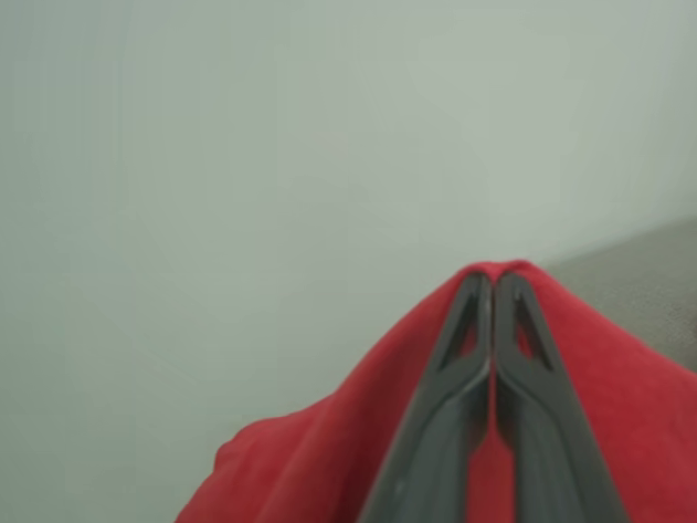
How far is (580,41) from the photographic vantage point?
21.83 inches

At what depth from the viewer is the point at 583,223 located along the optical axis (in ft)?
2.286

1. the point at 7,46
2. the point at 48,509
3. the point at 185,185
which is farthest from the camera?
the point at 48,509

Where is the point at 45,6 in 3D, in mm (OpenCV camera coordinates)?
(-176, -152, 365)

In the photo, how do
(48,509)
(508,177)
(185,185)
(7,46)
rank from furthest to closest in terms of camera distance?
(508,177)
(48,509)
(185,185)
(7,46)

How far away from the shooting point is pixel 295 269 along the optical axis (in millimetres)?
529

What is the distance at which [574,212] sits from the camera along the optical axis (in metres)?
0.678

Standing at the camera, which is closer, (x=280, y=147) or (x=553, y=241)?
(x=280, y=147)

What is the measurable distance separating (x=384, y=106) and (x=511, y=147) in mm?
172

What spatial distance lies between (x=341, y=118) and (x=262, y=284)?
0.166 m

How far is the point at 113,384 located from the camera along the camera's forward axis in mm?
499

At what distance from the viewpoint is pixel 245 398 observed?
57.0 centimetres

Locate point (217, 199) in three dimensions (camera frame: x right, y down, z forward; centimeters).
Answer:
(-10.1, -4.9, 46.6)

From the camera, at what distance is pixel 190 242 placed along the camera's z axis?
1.550ft

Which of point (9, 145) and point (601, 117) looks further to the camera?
point (601, 117)

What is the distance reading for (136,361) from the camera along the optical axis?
498 millimetres

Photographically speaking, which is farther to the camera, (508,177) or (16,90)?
(508,177)

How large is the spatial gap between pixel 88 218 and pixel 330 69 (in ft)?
0.690

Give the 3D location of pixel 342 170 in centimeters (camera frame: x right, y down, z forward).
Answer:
(-0.3, -8.2, 50.4)

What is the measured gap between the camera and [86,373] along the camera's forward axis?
0.483 meters

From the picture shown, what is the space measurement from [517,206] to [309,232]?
263mm

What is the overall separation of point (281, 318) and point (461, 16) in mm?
331

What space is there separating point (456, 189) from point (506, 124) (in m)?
0.090
